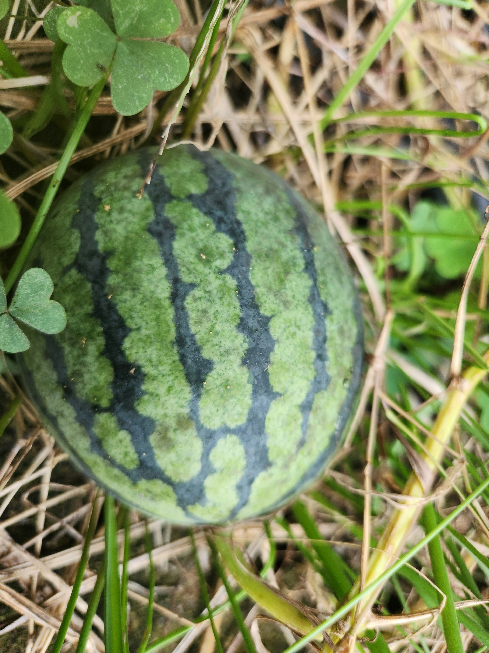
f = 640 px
The clover leaf at (439, 239) measures 2.6 cm across.
The depth of the small unripe watermelon at (196, 336) is 12.9 cm.
To fit around the small unripe watermelon at (196, 336), the fingers should spread 7.9 cm.
Comparing the curved grass blade at (265, 593) with the clover leaf at (439, 239), the nearer to the camera is the curved grass blade.
For the curved grass blade at (265, 593), the width is 0.4 cm.
